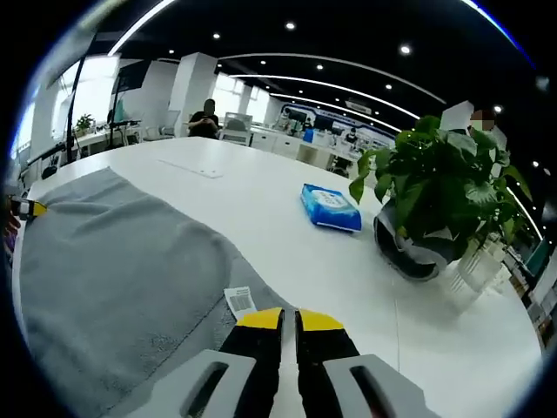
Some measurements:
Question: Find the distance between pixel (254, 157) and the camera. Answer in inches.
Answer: The depth is 30.2 in.

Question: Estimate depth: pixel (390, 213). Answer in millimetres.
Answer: Estimated at 271 mm.

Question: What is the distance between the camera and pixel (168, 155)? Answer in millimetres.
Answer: That's 558 mm.

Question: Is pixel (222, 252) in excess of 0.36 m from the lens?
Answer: nope

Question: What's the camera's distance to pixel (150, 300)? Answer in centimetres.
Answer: About 12.8 cm from the camera.

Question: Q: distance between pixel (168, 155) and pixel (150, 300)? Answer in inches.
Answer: About 24.8 in.

